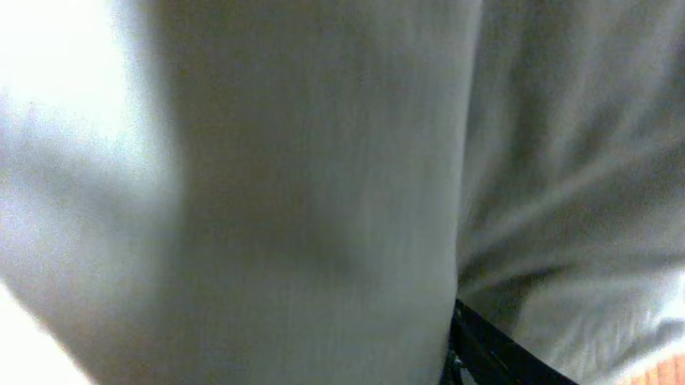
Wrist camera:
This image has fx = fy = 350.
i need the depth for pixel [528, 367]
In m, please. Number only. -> 0.058
